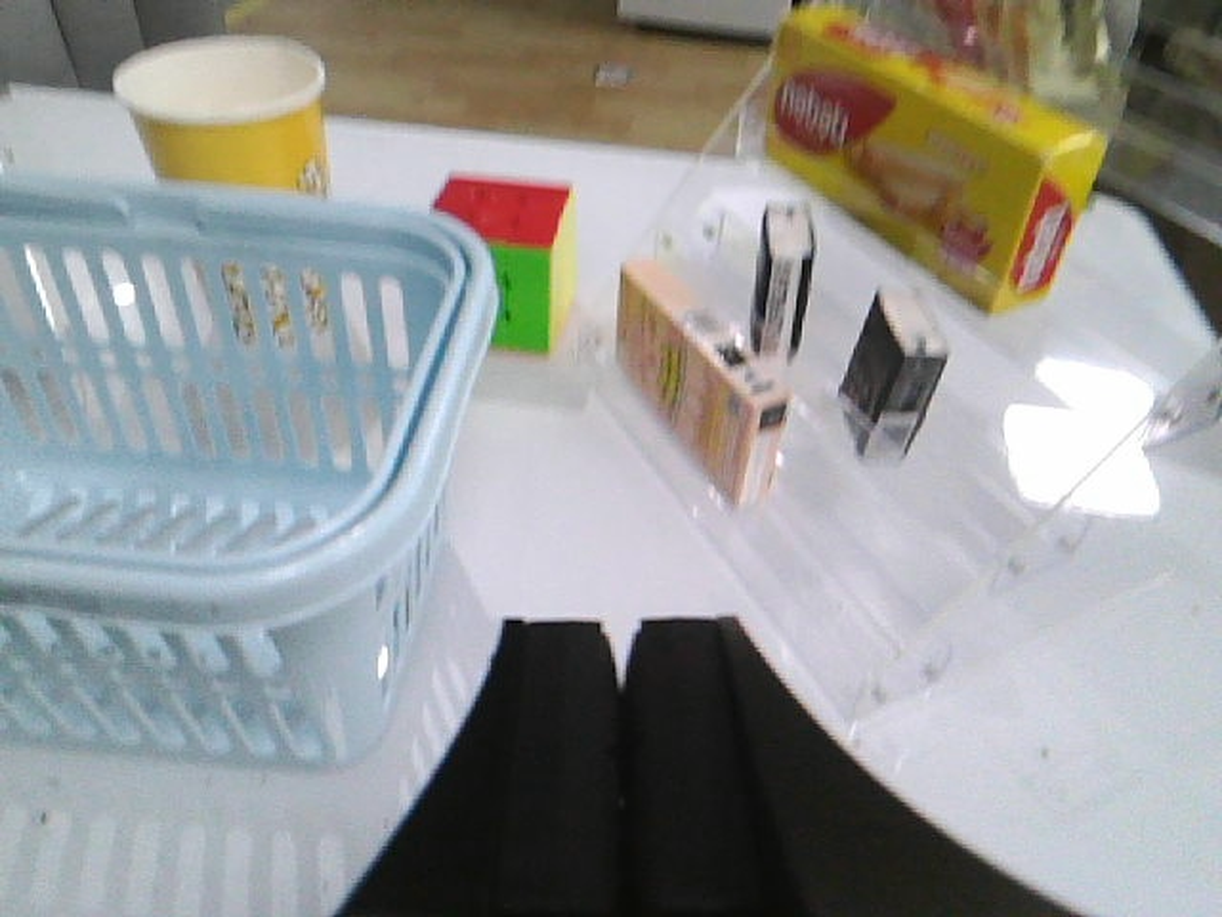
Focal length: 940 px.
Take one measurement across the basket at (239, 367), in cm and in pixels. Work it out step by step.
Physical span ≈ 25.0 cm
Edges: (218, 759), (251, 193)
Span in the image = sqrt((251 - 218)^2 + (759 - 193)^2) = 567 px
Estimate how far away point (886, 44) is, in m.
0.466
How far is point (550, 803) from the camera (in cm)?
8.2
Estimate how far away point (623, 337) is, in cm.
61.0
